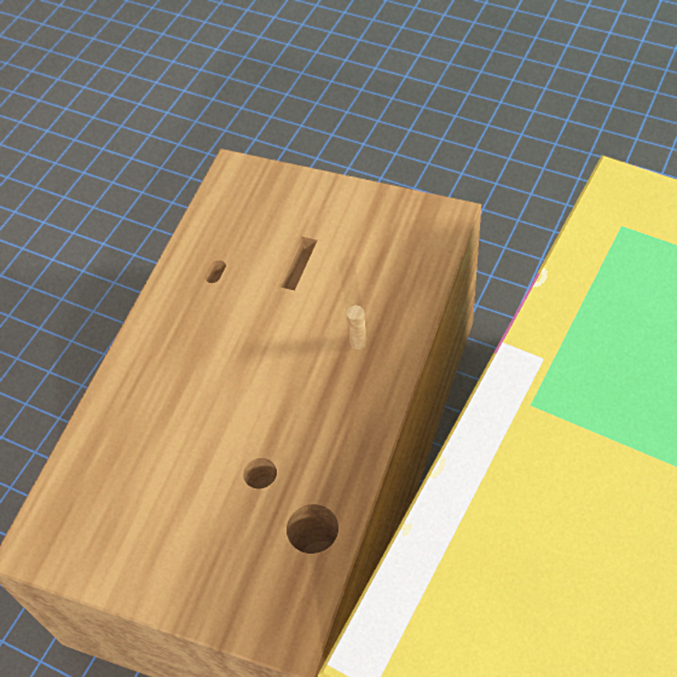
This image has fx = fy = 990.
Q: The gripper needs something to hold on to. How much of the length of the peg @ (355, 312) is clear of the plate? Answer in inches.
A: 0.5
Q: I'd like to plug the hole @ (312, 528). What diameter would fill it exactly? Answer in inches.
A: 0.5
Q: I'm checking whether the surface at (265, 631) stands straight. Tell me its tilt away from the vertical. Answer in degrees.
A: 90
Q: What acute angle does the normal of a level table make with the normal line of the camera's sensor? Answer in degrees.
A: 34
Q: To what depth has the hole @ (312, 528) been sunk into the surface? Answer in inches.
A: 0.9
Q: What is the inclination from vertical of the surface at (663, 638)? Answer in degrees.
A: 90
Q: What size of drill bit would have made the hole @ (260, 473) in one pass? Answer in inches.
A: 0.3
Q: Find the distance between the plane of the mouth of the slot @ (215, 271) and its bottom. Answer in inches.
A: 0.2
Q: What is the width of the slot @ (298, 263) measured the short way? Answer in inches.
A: 0.2
